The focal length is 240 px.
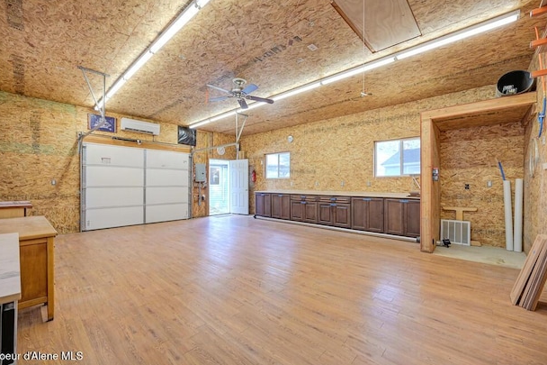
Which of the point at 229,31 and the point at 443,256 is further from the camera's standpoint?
the point at 443,256

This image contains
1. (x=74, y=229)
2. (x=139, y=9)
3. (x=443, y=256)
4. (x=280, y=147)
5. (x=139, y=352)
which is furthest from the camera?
(x=280, y=147)

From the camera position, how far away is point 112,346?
194 centimetres

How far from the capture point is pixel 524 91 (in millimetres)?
3552

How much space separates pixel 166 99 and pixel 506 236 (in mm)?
7740

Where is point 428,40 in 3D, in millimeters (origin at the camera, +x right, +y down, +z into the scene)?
(2170, -1986, 3298)

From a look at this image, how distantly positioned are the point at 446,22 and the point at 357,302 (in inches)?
139

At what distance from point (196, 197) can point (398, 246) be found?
22.3 feet

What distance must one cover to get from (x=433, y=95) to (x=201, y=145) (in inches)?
289

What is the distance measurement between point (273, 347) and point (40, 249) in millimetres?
2371

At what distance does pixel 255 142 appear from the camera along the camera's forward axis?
9594mm

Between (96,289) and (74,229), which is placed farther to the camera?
(74,229)

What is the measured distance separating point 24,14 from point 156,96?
2.73 meters

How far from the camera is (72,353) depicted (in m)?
1.87

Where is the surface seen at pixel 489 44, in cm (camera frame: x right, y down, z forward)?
(304, -194, 331)

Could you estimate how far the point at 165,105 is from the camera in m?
6.26

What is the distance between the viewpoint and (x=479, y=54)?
3568 millimetres

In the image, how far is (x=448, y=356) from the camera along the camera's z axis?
1778mm

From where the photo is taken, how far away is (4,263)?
1.37 metres

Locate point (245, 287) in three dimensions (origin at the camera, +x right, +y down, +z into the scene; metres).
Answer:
(-0.35, 1.30, 2.95)

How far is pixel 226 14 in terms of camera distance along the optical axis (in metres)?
2.81

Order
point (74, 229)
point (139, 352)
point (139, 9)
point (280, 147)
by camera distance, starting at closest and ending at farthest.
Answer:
point (139, 352), point (139, 9), point (74, 229), point (280, 147)

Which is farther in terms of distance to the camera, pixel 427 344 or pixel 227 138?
pixel 227 138
